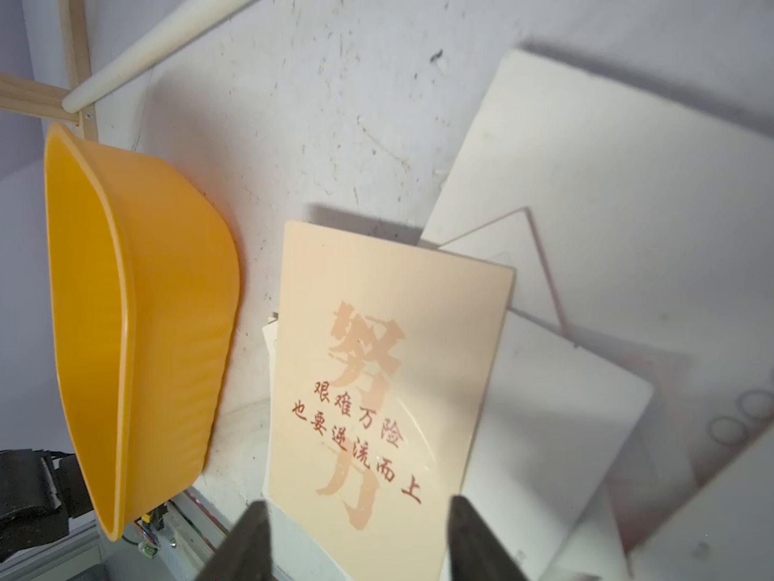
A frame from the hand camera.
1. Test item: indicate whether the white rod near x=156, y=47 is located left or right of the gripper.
left
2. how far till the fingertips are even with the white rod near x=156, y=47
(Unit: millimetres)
192 mm
